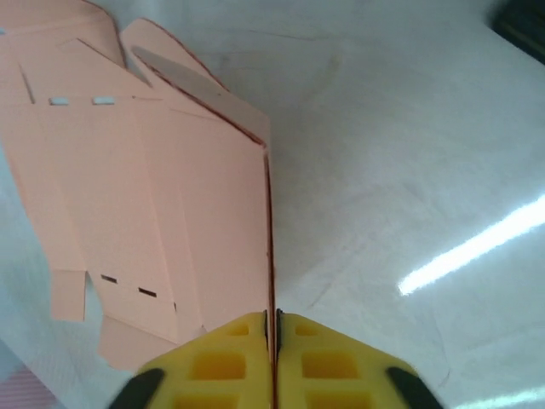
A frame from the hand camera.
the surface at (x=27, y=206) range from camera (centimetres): 28.0
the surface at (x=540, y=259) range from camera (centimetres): 13.3
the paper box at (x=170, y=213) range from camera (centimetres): 20.9
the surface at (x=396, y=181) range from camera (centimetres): 14.8
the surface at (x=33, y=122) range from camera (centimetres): 23.7
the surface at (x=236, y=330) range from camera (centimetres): 7.8
